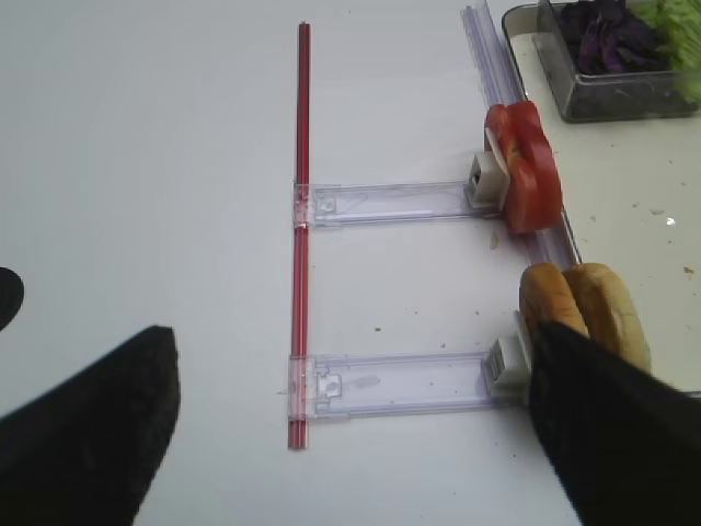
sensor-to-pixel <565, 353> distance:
0.102 metres
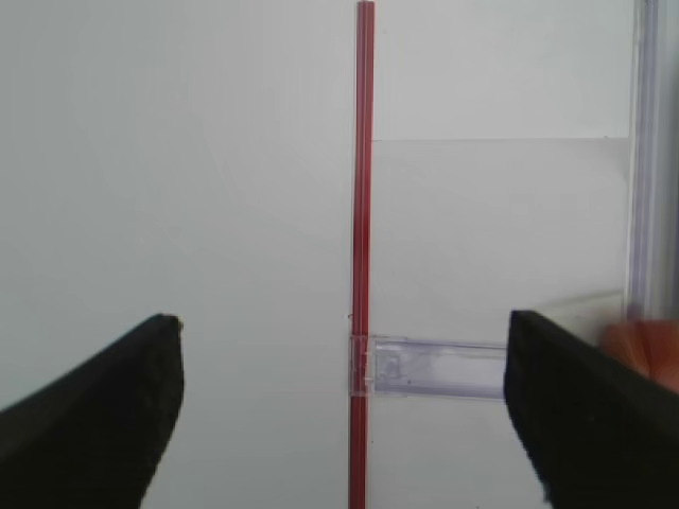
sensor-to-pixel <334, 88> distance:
0.328 metres
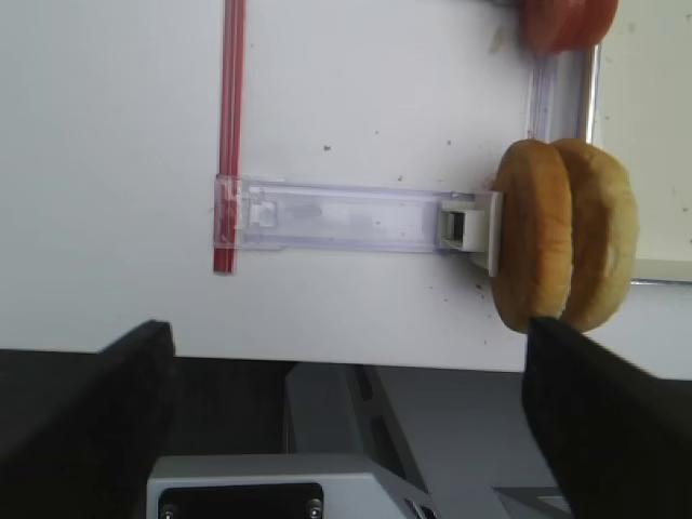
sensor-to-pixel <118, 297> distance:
0.283 metres
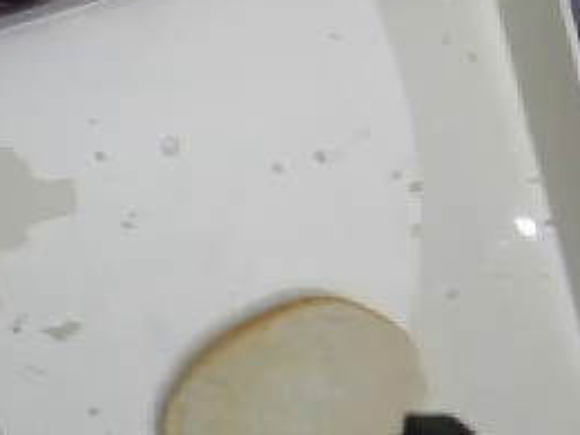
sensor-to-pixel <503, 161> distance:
0.361 metres
